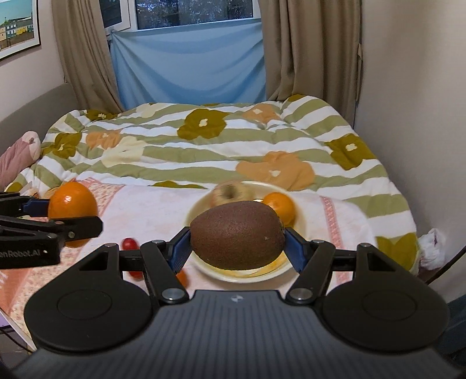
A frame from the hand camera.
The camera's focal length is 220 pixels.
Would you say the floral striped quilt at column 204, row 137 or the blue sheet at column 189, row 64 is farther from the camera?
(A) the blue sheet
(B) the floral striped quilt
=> A
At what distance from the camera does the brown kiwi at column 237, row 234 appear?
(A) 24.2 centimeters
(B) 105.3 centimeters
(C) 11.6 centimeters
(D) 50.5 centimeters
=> C
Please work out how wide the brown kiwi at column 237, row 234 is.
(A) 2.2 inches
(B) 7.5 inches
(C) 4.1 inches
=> A
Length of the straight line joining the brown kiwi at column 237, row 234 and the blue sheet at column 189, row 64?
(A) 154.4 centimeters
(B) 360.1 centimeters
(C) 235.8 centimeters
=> A
